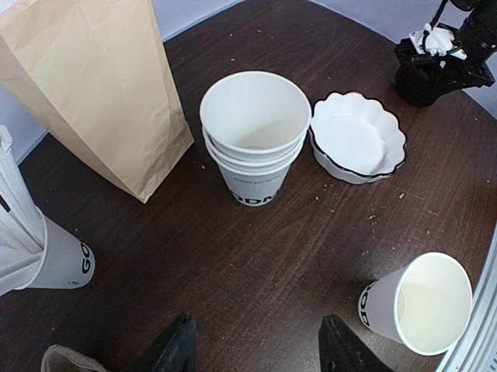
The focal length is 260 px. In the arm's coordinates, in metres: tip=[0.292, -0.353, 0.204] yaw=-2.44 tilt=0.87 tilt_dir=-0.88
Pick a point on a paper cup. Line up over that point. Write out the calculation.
Paper cup: pixel (418, 305)
Spot straight below the gripper: (255, 316)
Gap right in the image ≈ 0.181 m
Gap up in the image ≈ -0.004 m
Image right, in the arm's axes = (cos(yaw), sin(yaw)) = (cos(-2.44), sin(-2.44)) = (-0.764, -0.645)
Image up, in the arm's axes = (-sin(yaw), cos(yaw)) = (0.645, -0.764)
Move = gap right × image right + gap up × image up = 0.181 × (-0.764, -0.645) + (-0.004) × (0.645, -0.764) = (-0.141, -0.114) m
New position = tip + move = (0.292, -0.353) + (-0.141, -0.114) = (0.151, -0.467) m
Distance to move = √((-0.141)² + (-0.114)²) = 0.181 m
Already lined up (within 0.02 m)? 0.181 ≥ 0.02, so no
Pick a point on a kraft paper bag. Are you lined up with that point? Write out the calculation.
Kraft paper bag: pixel (83, 62)
Spot straight below the gripper: (255, 316)
Gap right in the image ≈ -0.125 m
Gap up in the image ≈ 0.153 m
Image right, in the arm's axes = (cos(yaw), sin(yaw)) = (cos(-2.44), sin(-2.44)) = (-0.764, -0.645)
Image up, in the arm's axes = (-sin(yaw), cos(yaw)) = (0.645, -0.764)
Move = gap right × image right + gap up × image up = -0.125 × (-0.764, -0.645) + 0.153 × (0.645, -0.764) = (0.194, -0.036) m
New position = tip + move = (0.292, -0.353) + (0.194, -0.036) = (0.486, -0.389) m
Distance to move = √(0.194² + (-0.036)²) = 0.197 m
Lined up (within 0.02 m)? 0.197 ≥ 0.02, so no
